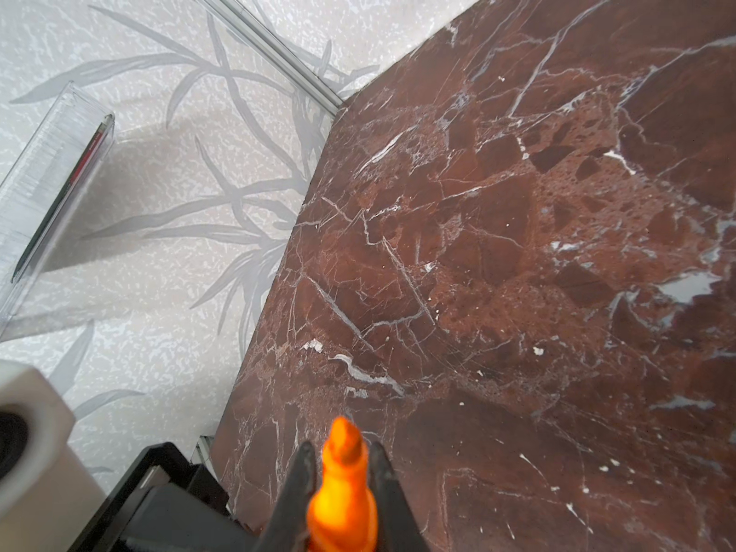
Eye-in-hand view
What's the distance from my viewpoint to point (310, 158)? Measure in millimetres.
706 mm.
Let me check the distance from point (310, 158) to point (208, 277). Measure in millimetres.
335 mm.
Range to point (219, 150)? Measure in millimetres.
583 mm.
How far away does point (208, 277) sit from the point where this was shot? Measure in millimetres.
578 mm.
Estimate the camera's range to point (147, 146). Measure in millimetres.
508 mm.
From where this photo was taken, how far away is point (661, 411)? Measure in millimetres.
170 mm.
